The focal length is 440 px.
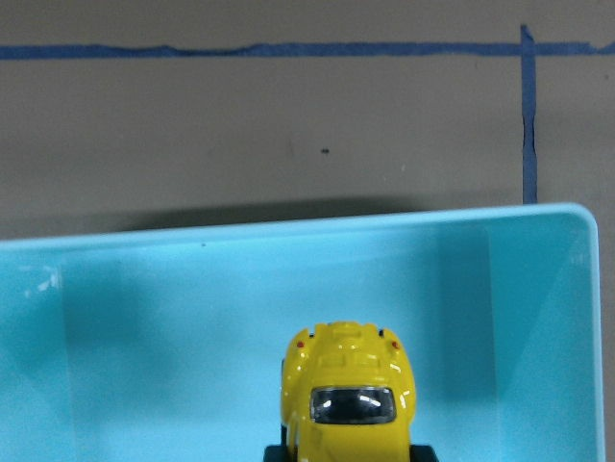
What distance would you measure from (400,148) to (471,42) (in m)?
0.079

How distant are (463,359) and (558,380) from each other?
2.74 inches

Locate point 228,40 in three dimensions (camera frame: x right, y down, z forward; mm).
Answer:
(-48, -113, 266)

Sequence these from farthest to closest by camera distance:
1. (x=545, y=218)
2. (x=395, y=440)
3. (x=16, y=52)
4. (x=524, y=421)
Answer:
1. (x=16, y=52)
2. (x=524, y=421)
3. (x=545, y=218)
4. (x=395, y=440)

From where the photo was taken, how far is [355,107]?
26.9 centimetres

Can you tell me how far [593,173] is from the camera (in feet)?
0.908

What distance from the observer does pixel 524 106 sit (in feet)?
0.901

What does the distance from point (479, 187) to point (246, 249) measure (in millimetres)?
148

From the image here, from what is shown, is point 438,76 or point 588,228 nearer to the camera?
point 588,228

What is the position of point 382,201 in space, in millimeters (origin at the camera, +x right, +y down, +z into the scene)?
(45, -17, 271)

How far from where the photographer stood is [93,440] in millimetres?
268

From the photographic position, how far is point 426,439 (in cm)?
27.4

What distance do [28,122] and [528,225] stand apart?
0.290 metres

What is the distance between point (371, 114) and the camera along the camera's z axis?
269 millimetres

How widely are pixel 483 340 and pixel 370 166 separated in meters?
0.127

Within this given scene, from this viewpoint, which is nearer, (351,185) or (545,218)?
(545,218)

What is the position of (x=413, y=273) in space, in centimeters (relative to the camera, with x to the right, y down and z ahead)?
(6.4, 2.7, 27.2)

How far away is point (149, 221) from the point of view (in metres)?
0.267

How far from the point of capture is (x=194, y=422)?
0.886 ft

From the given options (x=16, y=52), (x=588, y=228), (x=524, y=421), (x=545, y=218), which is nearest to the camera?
(x=588, y=228)

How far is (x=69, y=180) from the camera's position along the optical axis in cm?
26.6

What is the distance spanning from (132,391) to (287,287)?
0.113 meters

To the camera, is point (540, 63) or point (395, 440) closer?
point (395, 440)
